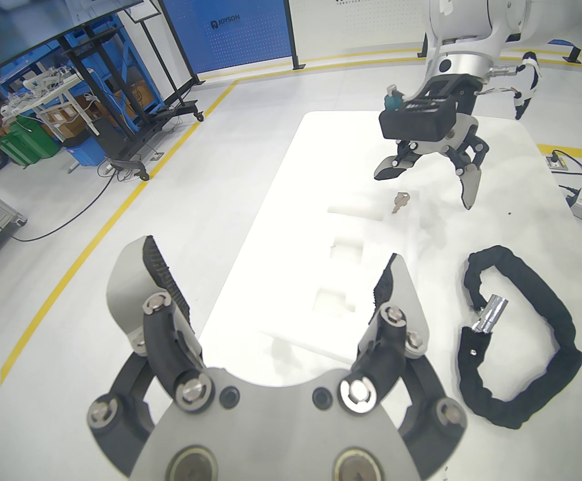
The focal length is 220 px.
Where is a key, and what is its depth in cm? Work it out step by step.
Location: (403, 197)
Edges: (395, 212), (405, 192)
Size in pixels = √((405 - 395)² + (212 - 192)²) = 22 px
True size ≈ 3.7 cm
Distance = focal length × true size / size in pixels = 220 × 3.7 / 22 = 37.0 cm
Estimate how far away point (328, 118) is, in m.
0.643
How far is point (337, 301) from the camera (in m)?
0.301
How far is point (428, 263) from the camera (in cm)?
34.6
